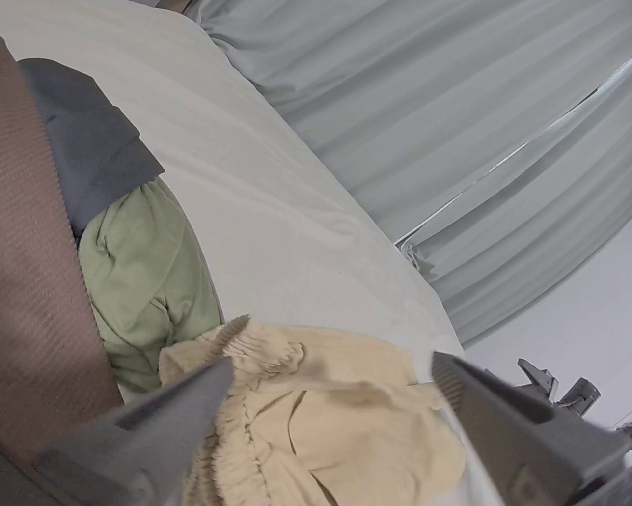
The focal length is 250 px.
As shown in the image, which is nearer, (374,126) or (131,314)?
(131,314)

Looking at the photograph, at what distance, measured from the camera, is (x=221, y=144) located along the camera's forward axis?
36.3 centimetres

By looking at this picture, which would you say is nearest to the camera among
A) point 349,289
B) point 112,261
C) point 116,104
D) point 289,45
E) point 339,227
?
point 112,261

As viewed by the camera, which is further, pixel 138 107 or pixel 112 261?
pixel 138 107

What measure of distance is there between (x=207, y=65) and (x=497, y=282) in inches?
77.52

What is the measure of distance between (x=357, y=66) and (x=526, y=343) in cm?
221.5

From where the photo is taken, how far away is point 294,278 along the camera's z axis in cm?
32.7

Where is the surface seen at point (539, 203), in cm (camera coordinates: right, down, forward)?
(130.6, -26.3, 115.6)

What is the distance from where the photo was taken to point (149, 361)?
0.125 metres

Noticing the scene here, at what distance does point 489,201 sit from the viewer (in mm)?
1186

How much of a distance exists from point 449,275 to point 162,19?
1.812 metres

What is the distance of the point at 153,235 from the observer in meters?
0.145

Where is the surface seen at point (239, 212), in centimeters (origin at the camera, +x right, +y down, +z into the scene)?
(-9.5, -4.8, 30.5)

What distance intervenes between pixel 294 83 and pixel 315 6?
12.26 inches

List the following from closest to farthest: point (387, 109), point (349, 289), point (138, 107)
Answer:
point (138, 107), point (349, 289), point (387, 109)

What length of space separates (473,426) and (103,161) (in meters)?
0.227

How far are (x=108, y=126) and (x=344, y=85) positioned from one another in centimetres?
97.4

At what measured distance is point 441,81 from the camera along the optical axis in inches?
32.93

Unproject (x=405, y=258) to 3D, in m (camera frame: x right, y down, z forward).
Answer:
(0.497, 0.033, 1.367)

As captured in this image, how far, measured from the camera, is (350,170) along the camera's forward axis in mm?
1102

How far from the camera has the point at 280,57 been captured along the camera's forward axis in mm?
796

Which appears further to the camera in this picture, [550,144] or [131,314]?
[550,144]

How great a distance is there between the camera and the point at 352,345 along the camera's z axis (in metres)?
0.310
